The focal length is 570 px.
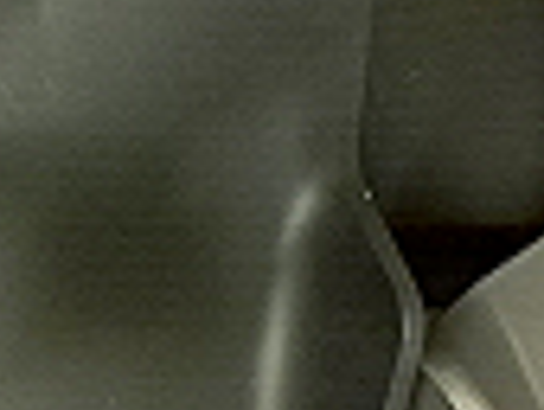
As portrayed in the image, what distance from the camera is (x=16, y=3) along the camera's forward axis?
162 millimetres

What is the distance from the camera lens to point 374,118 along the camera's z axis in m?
0.277

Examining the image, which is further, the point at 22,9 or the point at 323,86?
the point at 323,86

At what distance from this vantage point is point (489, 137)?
0.315 meters

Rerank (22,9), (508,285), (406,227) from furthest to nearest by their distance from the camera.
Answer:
1. (406,227)
2. (508,285)
3. (22,9)

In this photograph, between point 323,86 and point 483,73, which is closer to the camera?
point 323,86

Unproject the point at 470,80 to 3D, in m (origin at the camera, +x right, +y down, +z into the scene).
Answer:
(0.100, -0.063, 0.302)

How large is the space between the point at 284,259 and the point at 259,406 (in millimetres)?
60

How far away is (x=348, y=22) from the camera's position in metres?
0.218

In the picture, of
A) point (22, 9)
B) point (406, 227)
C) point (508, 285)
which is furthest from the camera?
point (406, 227)

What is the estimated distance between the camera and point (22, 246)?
17.3cm

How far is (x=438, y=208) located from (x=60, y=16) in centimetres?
21.3

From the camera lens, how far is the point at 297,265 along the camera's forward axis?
215 mm

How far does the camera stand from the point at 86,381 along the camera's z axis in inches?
7.43

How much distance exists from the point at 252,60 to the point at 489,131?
16.6cm

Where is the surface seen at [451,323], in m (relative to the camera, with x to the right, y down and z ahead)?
(0.065, 0.043, 0.211)

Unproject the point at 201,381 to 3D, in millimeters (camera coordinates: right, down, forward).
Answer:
(-26, 66, 209)

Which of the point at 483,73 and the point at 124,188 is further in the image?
the point at 483,73

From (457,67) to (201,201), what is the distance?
16.6cm

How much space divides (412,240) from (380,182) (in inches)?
1.61

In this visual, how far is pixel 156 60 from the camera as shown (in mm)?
186

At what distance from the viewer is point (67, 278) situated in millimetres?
181

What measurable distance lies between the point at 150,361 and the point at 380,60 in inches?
6.71
